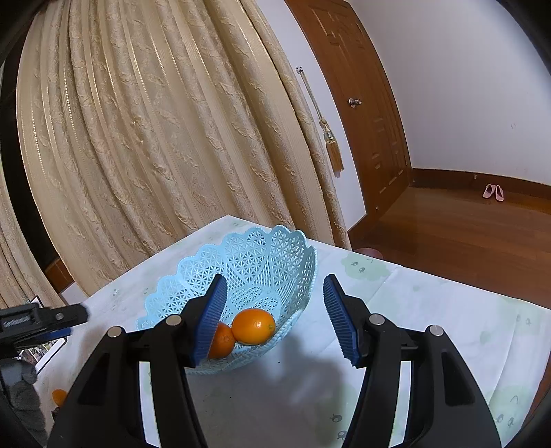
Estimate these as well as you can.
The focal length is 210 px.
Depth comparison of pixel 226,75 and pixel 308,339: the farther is pixel 226,75.
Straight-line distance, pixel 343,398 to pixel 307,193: 856 mm.
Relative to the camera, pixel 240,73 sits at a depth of 727 mm.
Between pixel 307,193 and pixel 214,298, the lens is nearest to pixel 214,298.
